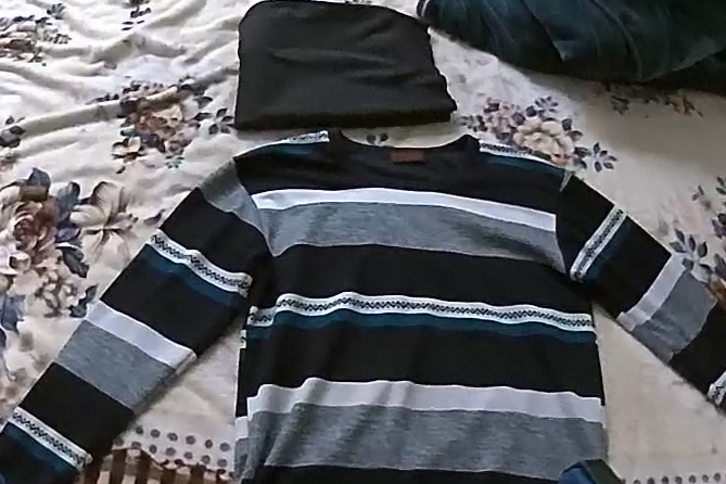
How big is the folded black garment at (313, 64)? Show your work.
Actual size ≈ 29.0 cm
Edge pixels: (239, 67), (434, 60)
Size in pixels = √((434 − 239)² + (67 − 60)²) = 195 px
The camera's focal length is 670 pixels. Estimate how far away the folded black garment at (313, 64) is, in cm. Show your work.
Distance = focal length × actual size ÷ size in pixels = 670 × 29.0 ÷ 195 = 99.6 cm
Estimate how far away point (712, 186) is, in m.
0.86
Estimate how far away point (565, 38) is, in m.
0.88
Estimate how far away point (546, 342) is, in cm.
72.6
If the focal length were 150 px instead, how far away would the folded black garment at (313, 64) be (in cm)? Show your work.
Distance = focal length × actual size ÷ size in pixels = 150 × 29.0 ÷ 195 = 22.3 cm
